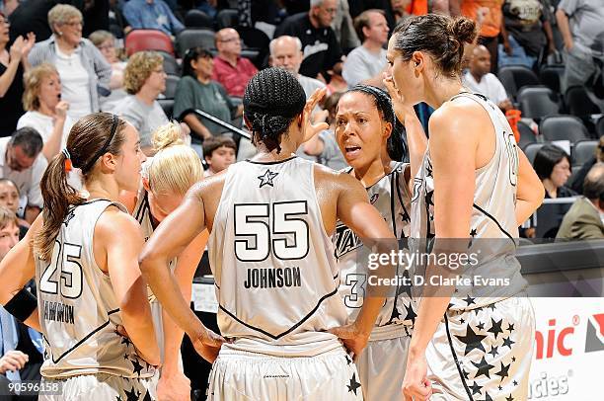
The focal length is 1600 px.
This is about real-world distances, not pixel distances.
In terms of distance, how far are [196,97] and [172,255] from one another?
9.80m

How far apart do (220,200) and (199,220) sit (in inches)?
4.2

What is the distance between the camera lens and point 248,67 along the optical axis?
1695cm

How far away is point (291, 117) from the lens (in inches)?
205

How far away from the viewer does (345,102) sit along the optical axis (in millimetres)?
6613

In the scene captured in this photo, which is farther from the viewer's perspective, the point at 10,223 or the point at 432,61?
the point at 10,223

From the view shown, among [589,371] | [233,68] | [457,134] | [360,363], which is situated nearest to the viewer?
[457,134]

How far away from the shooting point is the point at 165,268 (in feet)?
16.9

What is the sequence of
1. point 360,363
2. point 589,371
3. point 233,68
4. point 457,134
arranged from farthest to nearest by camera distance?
point 233,68 > point 589,371 > point 360,363 > point 457,134

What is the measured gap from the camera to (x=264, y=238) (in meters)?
5.04

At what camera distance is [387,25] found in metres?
17.3

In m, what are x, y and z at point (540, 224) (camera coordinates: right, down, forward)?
(1.92, 0.19, 12.87)

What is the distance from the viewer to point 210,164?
12.4m

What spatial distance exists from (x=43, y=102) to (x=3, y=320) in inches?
198

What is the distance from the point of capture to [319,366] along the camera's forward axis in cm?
509

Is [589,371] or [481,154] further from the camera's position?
[589,371]

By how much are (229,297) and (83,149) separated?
2.91 feet

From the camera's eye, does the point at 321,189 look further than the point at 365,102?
No

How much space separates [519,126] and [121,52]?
436cm

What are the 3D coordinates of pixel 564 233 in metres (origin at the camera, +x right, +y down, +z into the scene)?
(1.81, 0.23, 11.03)

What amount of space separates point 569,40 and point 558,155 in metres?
5.33

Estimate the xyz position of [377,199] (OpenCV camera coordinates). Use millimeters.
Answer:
(305, -6, 6464)

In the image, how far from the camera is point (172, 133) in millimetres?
6560
